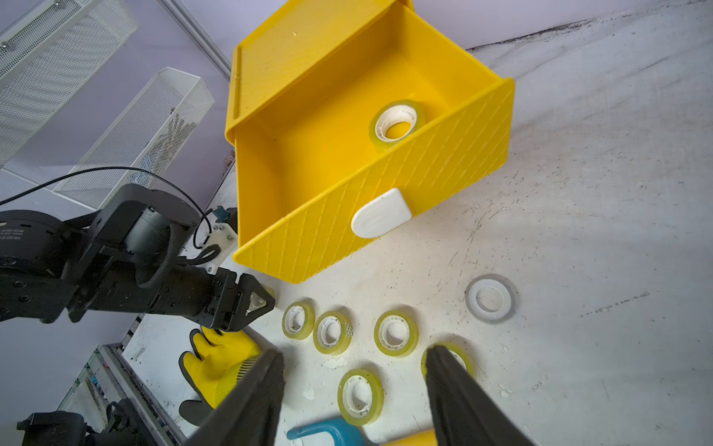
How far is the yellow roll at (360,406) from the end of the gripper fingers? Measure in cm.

23

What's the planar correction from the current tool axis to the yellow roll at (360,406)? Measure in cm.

right 1, then down 21

